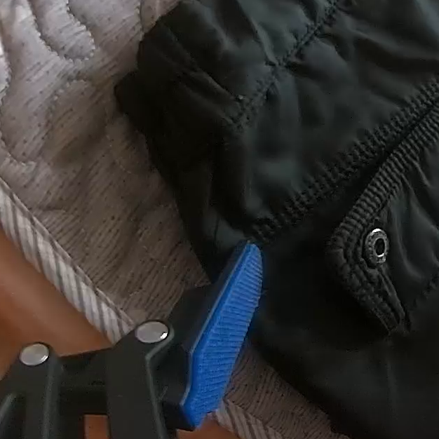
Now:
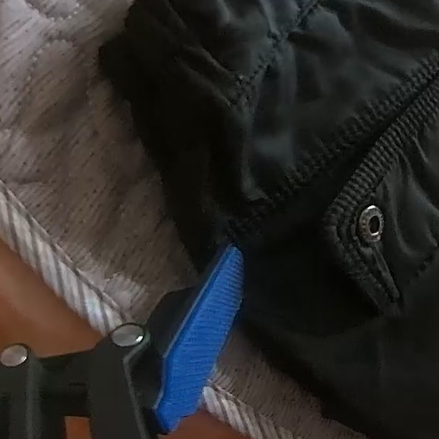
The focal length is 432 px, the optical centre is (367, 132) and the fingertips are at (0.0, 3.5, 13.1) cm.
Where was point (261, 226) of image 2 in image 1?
[268, 246]
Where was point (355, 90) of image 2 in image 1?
[355, 116]
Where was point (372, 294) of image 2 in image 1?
[379, 314]
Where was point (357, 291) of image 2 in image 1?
[364, 311]
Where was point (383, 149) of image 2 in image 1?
[386, 174]
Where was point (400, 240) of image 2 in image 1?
[405, 261]
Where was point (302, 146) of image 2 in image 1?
[306, 169]
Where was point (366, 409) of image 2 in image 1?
[374, 425]
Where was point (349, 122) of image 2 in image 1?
[351, 147]
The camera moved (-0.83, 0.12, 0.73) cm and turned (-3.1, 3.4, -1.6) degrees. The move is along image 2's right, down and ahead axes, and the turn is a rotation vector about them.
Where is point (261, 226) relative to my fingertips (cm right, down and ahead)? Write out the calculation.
Match in image 1: (268, 246)
Lens distortion: small
With the camera's turn undone = (268, 246) rotated by (3.1, -3.4, 1.6) degrees = (239, 220)
Disparity in x = 239 − 261 = -22 px
Pixels from centre = 239 − 367 = -128 px
Depth = (focal length × move right − pixels from centre × move ahead) / disparity = (432 × (-0.83) − (-128) × 0.73) / (-22) = (-358.56 − (-93.44)) / (-22) = -265.12 / (-22) = 12.1 cm
Right of the camera = (x − centre x) × depth / focal length = (261 − 367) × 12.1 / 432 = -3.0 cm
Down from the camera = (y − centre y) × depth / focal length = (226 − 132) × 12.1 / 432 = 2.6 cm
From the fingertips = (right, down, depth) − fingertips = (-3.0, 2.6, 12.1) − (0.0, 3.5, 13.1) = (-3.0, -0.9, -1.0) cm
Between the fingers? maybe
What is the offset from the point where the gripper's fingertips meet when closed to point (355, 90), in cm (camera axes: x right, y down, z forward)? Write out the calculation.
Match in image 1: (355, 116)
Lens distortion: small
With the camera's turn undone = (355, 116) rotated by (3.1, -3.4, 1.6) degrees = (330, 92)
Disparity in x = 330 − 355 = -25 px
Pixels from centre = 330 − 367 = -37 px
Depth = (focal length × move right − pixels from centre × move ahead) / disparity = (432 × (-0.83) − (-37) × 0.73) / (-25) = (-358.56 − (-27.01)) / (-25) = -331.55 / (-25) = 13.3 cm
Right of the camera = (x − centre x) × depth / focal length = (355 − 367) × 13.3 / 432 = -0.4 cm
Down from the camera = (y − centre y) × depth / focal length = (90 − 132) × 13.3 / 432 = -1.3 cm
From the fingertips = (right, down, depth) − fingertips = (-0.4, -1.3, 13.3) − (0.0, 3.5, 13.1) = (-0.4, -4.8, 0.2) cm
Between the fingers? no
